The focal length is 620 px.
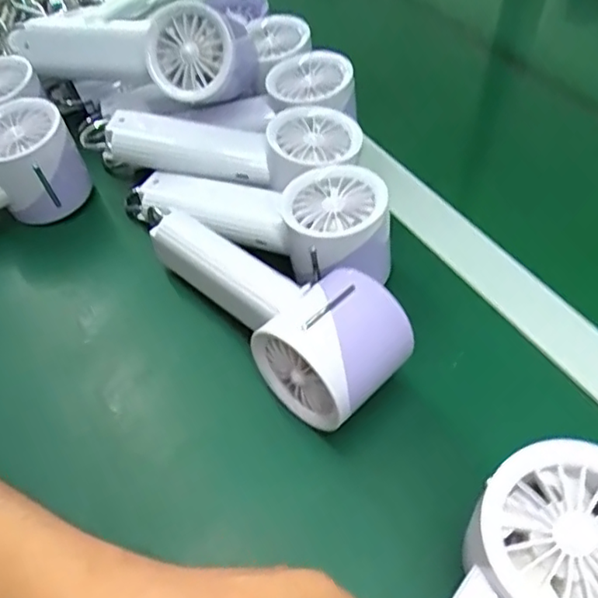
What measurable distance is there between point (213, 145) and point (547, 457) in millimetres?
330

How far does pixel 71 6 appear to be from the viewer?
511mm

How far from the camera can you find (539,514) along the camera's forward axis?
0.730ft

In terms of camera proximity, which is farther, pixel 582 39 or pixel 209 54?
pixel 582 39

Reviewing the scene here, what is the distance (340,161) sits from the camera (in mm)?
386

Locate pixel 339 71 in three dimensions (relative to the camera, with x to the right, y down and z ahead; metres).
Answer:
(0.029, -0.159, 0.433)

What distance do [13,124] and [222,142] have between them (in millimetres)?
141

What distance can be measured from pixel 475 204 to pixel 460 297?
2.387 feet

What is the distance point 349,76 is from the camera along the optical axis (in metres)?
0.432

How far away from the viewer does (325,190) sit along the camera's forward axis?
371 millimetres

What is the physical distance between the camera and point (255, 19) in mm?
522

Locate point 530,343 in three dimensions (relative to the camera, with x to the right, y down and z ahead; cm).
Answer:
(13.8, 2.7, 36.8)

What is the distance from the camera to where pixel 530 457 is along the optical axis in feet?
0.734

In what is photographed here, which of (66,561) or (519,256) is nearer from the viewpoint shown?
(66,561)

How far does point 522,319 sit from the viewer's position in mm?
375

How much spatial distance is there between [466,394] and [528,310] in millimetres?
67

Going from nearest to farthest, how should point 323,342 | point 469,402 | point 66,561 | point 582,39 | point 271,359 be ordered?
point 66,561 → point 323,342 → point 271,359 → point 469,402 → point 582,39

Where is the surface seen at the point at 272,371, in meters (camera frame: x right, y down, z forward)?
(-0.014, 0.039, 0.330)

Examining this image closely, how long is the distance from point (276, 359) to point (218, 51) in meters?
0.218

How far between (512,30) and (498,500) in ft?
2.619

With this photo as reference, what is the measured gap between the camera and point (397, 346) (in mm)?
317

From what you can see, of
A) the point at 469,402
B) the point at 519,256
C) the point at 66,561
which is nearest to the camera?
the point at 66,561

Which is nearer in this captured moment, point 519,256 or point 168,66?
point 168,66
